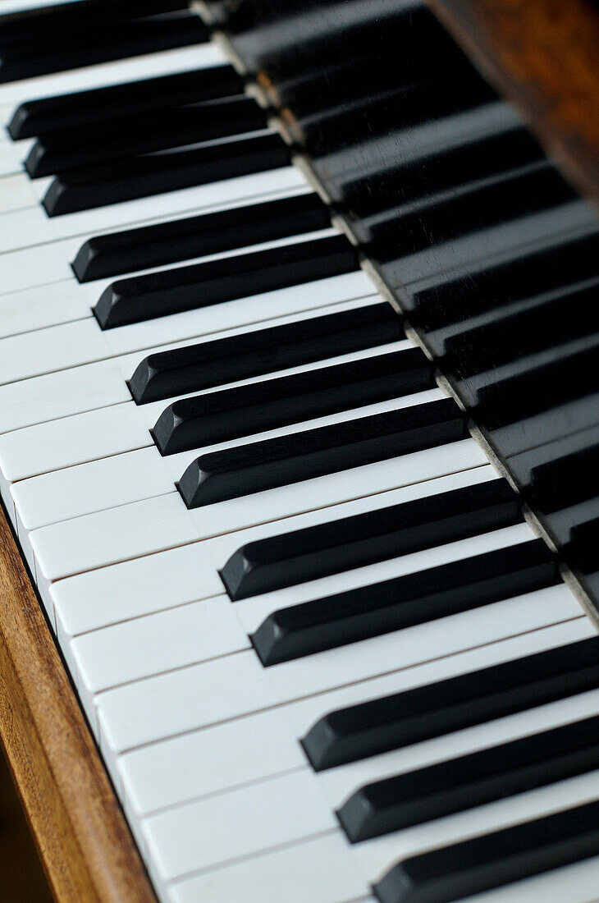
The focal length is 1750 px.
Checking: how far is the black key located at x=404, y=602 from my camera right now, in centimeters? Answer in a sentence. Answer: The distance from the camera to the black key located at x=404, y=602 is 46.1 cm.
